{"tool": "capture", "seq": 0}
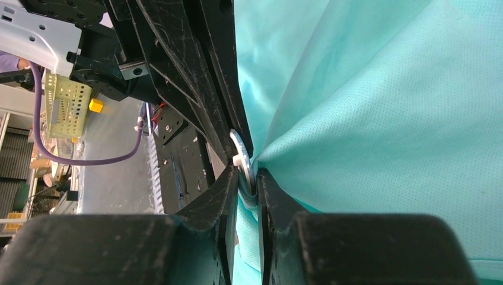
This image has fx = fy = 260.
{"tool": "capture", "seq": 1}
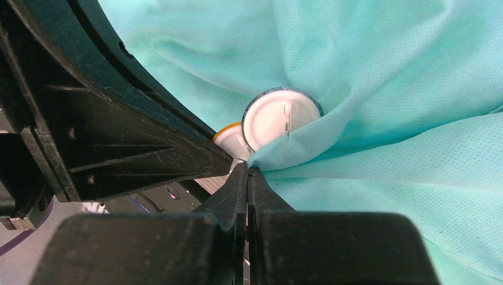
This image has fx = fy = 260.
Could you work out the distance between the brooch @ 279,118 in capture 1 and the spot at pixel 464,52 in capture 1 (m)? The distance separating the brooch @ 279,118 in capture 1 and the spot at pixel 464,52 in capture 1 is roughly 0.103 m.
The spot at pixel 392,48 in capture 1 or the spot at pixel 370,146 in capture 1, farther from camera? Comparing the spot at pixel 392,48 in capture 1 with the spot at pixel 370,146 in capture 1, the object at greater depth is the spot at pixel 370,146 in capture 1.
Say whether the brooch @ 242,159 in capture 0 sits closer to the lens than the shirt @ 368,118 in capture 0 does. yes
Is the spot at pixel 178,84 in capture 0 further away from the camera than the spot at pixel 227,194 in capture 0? yes
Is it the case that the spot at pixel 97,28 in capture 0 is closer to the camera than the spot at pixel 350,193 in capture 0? no
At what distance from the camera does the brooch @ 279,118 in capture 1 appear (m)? The brooch @ 279,118 in capture 1 has a depth from the camera of 0.136 m.
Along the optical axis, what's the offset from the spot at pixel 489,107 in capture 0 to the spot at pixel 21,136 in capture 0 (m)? Along the viewing axis, the spot at pixel 21,136 in capture 0 lies beyond the spot at pixel 489,107 in capture 0 by 3.461 m.
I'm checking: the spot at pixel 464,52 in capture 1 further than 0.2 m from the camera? no
